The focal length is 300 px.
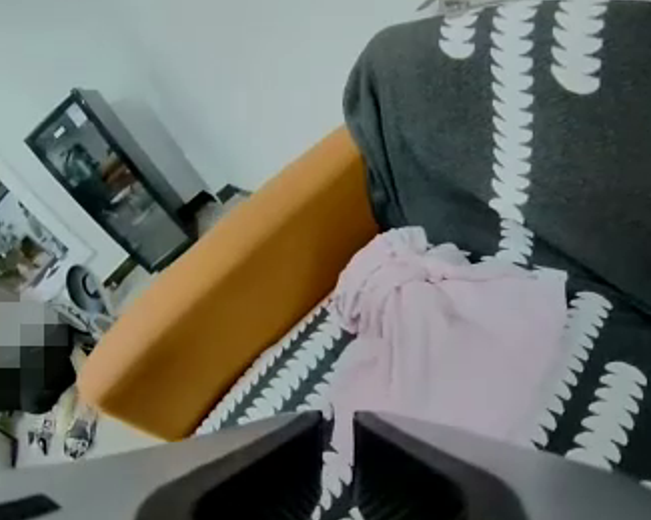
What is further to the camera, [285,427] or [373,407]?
[373,407]

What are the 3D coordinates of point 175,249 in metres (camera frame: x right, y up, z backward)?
(-0.843, 0.059, -1.613)

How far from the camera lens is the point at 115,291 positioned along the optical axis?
69.53 inches

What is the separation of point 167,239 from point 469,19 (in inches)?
65.38

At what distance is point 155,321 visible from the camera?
0.36m

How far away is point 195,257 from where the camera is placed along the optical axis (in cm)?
40.0

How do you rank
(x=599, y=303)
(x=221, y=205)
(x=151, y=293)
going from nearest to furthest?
(x=599, y=303), (x=151, y=293), (x=221, y=205)

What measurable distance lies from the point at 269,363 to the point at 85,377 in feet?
0.85

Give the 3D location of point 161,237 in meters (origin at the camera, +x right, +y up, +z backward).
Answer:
(-0.889, 0.121, -1.538)

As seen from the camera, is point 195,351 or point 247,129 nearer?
point 195,351

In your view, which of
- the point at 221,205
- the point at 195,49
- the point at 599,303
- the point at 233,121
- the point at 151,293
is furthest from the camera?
the point at 221,205

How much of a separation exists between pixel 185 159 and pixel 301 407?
1.78m

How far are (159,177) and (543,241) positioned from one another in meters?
1.80

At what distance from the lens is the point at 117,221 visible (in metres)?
1.39

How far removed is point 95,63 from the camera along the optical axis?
3.994ft

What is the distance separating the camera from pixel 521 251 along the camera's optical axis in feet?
1.19

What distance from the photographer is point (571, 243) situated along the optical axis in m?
0.27

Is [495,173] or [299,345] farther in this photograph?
[299,345]

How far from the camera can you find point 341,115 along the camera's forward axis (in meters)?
0.60

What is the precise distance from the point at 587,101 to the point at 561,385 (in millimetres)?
269

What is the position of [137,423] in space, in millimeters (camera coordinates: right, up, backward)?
(-266, -229, -363)

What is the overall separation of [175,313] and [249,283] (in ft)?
0.34

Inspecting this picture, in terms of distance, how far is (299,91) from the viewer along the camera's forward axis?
0.64 metres
